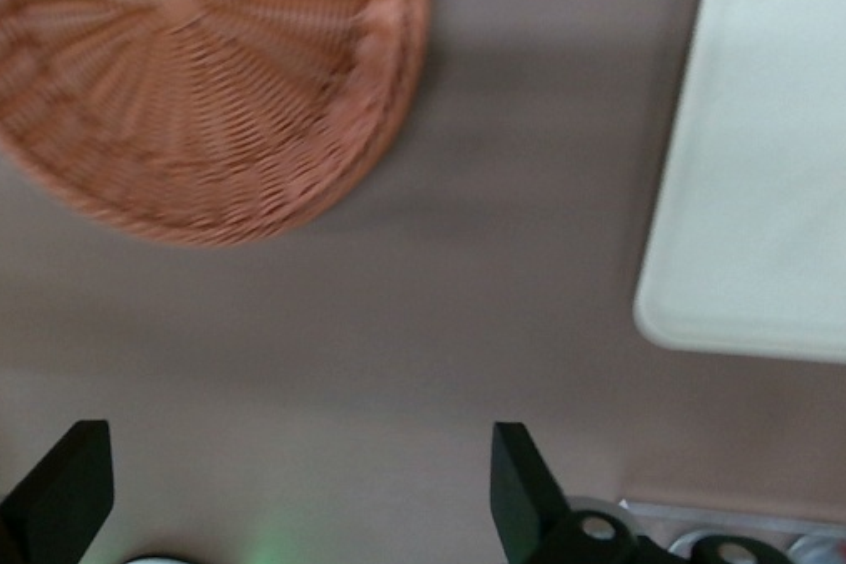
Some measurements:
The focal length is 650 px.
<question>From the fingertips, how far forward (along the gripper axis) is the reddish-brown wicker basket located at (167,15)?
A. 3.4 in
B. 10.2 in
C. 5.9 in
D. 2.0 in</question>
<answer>B.</answer>
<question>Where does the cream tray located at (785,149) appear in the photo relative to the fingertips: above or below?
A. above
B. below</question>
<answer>A.</answer>
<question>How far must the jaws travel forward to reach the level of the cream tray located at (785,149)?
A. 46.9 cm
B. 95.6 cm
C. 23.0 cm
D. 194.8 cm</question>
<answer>C.</answer>
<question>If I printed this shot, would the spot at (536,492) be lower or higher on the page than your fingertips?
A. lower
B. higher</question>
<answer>A.</answer>
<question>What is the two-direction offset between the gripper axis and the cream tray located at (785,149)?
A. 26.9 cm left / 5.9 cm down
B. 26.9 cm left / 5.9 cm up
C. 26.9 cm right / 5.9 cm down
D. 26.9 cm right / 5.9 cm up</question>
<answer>D.</answer>
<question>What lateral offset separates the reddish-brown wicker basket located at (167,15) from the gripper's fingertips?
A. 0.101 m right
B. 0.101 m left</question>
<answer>B.</answer>
